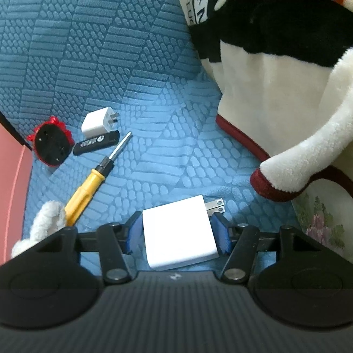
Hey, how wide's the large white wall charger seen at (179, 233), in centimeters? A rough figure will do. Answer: ~5 cm
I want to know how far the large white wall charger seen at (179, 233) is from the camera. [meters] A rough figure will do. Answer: ~0.13 m
